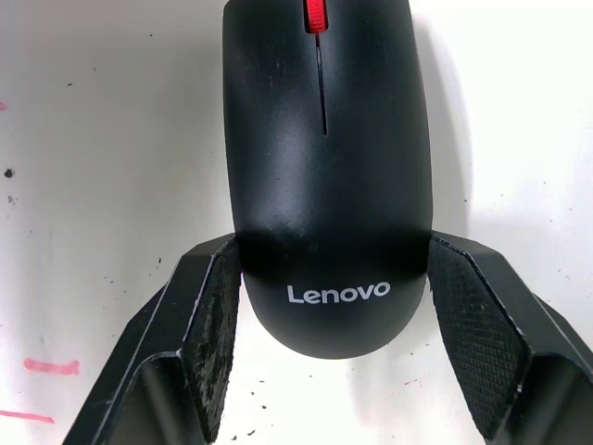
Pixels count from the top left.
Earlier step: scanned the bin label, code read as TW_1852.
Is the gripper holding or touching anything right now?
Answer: Yes, its two fingers are against the sides of a black Lenovo computer mouse.
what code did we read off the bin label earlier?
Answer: The bin label code was TW_1852.
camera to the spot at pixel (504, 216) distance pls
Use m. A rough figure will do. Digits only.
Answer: 0.12
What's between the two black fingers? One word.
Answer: Mouse
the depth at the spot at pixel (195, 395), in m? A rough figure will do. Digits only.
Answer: 0.06
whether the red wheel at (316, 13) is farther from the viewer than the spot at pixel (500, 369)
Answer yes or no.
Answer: Yes.
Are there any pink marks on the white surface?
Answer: Yes, there are a few pink marks on the left side of the surface.
